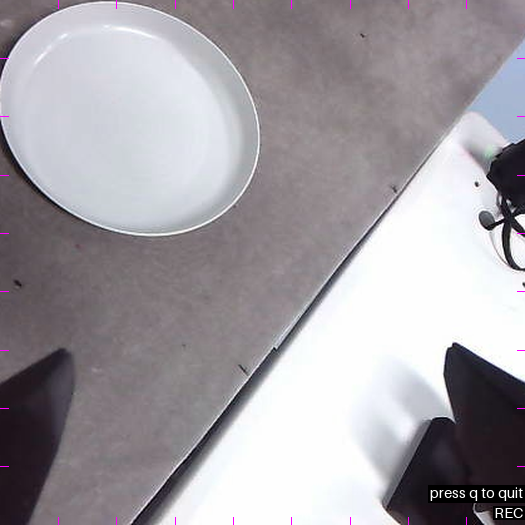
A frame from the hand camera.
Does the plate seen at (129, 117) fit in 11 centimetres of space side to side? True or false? false
